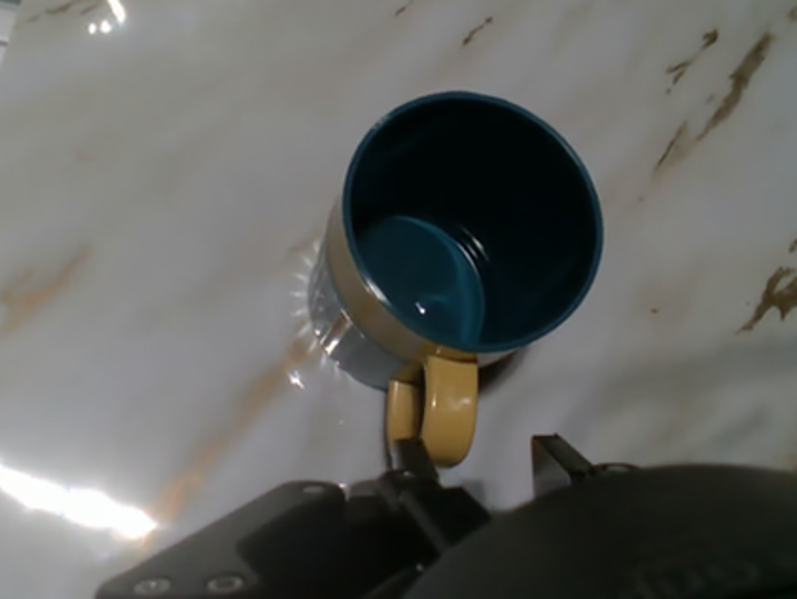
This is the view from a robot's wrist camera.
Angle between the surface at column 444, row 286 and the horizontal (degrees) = 2
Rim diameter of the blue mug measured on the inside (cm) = 7.8
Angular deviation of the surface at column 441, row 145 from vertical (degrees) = 2
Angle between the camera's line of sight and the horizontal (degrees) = 71
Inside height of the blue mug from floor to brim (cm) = 10.3
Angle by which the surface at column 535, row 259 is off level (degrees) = 86
